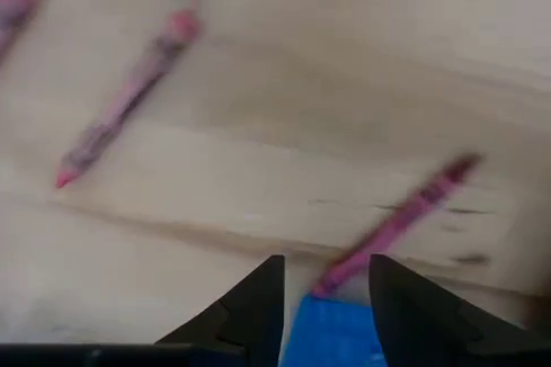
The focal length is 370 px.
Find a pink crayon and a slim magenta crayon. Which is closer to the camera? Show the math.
Pink crayon: at (429, 196), depth ~ 15.0 cm
Slim magenta crayon: at (1, 20), depth ~ 12.6 cm
Depths: 12.6 < 15.0
Answer: slim magenta crayon
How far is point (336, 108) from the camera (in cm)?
13.7
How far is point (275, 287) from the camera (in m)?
0.083
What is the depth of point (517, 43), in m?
0.123
